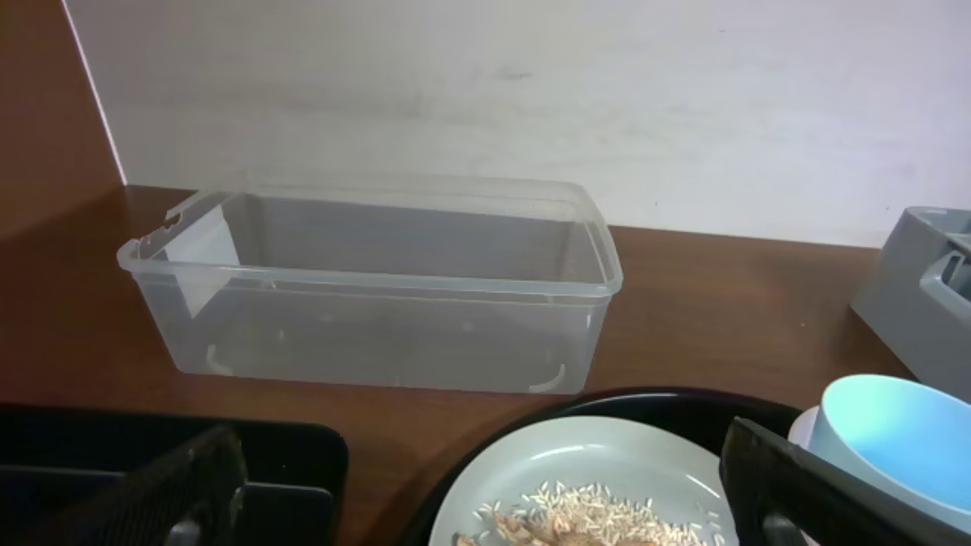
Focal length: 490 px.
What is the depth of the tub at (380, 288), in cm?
29.5
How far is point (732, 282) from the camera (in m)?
0.510
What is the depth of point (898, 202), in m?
0.570
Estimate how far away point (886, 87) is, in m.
0.514
